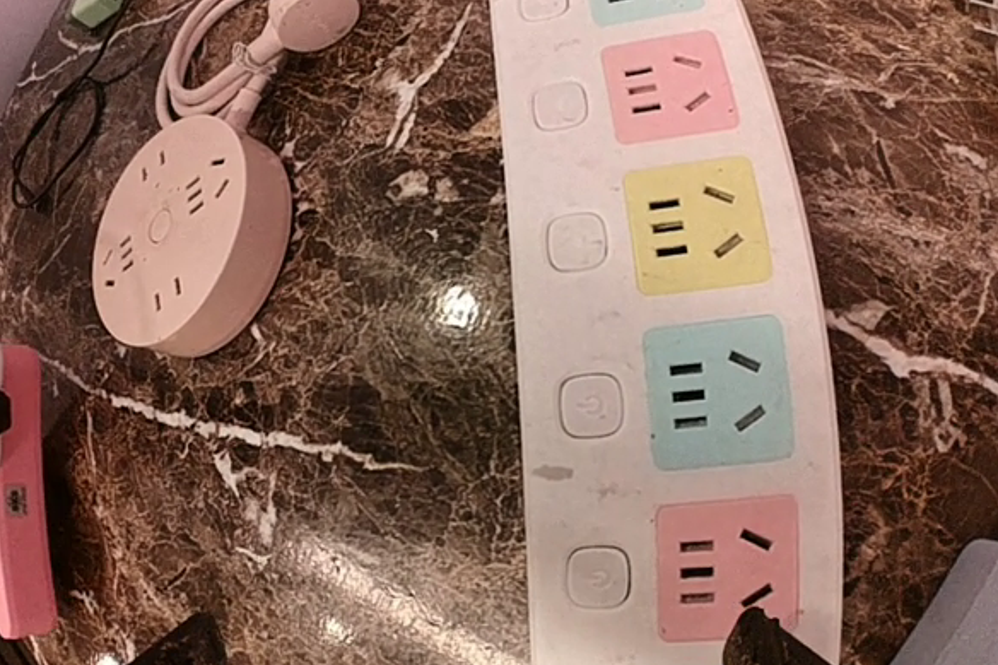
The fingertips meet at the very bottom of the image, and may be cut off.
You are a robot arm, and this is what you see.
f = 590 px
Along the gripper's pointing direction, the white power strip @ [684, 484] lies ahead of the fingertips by 40 mm.
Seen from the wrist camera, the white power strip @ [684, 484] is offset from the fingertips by 48 mm to the right.
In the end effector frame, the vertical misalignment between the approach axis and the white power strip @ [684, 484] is 6 mm up.
